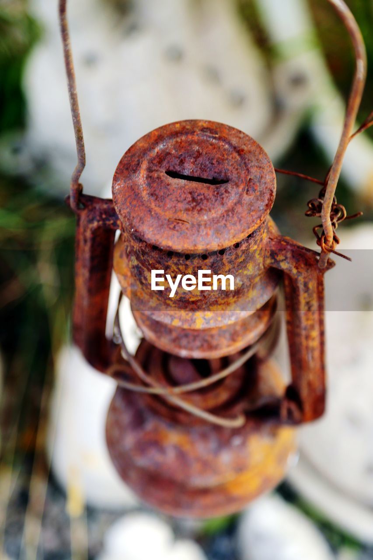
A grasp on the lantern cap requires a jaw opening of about 7.8 centimeters.
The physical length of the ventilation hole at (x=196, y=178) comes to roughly 3.0 centimeters.
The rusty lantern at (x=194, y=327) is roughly 13.8 centimeters across.
